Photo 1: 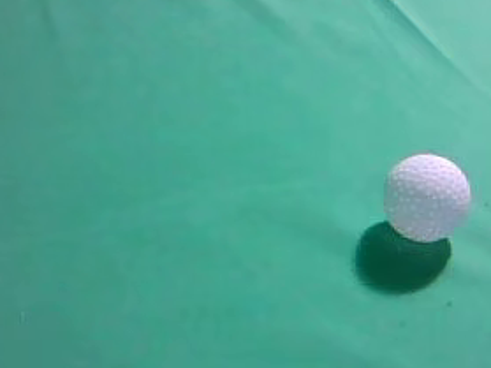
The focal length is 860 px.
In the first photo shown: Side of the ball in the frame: right.
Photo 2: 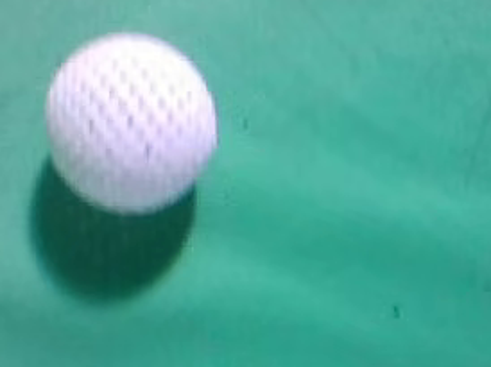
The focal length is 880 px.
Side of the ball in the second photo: left.
